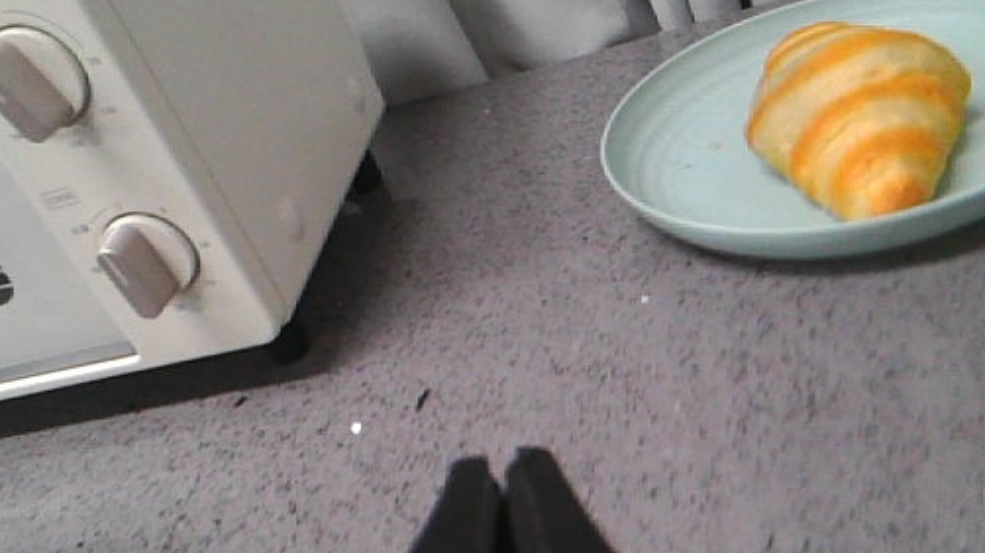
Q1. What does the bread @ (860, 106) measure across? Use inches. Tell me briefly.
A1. In reality, the bread @ (860, 106) is 3.0in wide.

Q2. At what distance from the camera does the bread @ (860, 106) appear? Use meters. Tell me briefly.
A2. In this image, the depth of the bread @ (860, 106) is roughly 0.350m.

